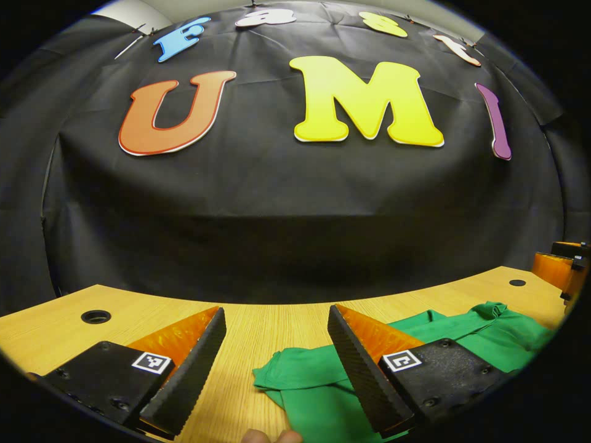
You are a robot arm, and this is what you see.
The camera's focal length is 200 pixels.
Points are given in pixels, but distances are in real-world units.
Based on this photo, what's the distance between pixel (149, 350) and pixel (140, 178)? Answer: 38.9 centimetres
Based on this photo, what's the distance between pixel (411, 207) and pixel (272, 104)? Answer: 35.3 centimetres
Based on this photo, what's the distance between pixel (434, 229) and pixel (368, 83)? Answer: 39.7 centimetres
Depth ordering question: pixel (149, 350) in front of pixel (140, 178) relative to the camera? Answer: yes
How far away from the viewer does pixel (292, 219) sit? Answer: 32.5 centimetres
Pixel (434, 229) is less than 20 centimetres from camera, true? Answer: no
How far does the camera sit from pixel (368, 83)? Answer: 32.8 centimetres
